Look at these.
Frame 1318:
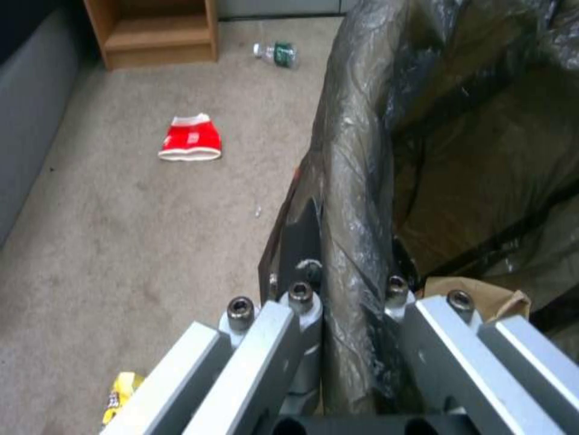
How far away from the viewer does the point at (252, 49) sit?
approx. 44.4 inches
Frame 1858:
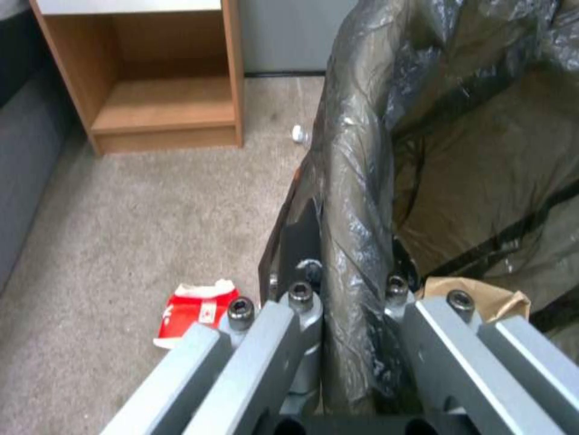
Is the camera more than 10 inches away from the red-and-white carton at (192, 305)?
yes
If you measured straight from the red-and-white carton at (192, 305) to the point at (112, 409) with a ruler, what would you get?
approx. 6.1 inches
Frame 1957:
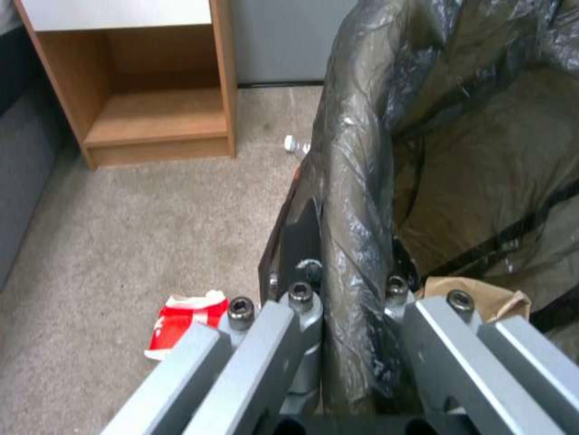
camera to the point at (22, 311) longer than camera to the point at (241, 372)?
yes
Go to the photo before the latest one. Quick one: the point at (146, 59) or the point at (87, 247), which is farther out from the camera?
the point at (146, 59)
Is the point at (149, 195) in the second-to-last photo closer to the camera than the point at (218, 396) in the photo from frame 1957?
no
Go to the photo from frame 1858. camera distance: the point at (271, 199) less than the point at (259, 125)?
yes
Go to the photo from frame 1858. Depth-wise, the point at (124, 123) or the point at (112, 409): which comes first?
the point at (112, 409)
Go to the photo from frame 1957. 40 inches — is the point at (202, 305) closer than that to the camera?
yes
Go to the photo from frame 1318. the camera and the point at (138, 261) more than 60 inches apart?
no
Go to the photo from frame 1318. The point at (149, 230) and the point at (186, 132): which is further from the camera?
the point at (186, 132)
